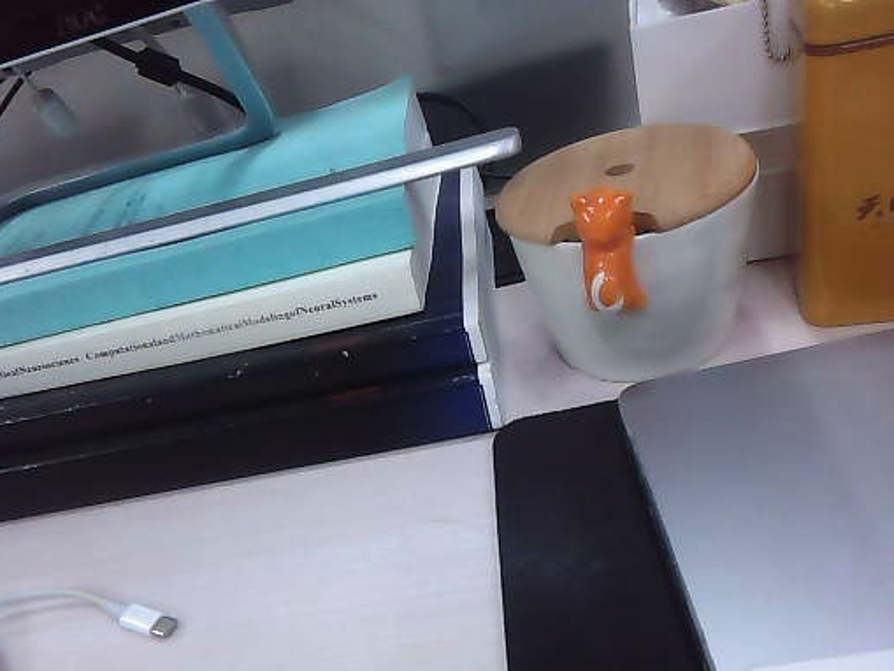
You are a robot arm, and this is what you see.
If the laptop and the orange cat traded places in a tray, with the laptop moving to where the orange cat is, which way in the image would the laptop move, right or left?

Left

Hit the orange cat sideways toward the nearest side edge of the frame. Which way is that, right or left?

Right

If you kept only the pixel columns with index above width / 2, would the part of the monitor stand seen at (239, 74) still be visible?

No

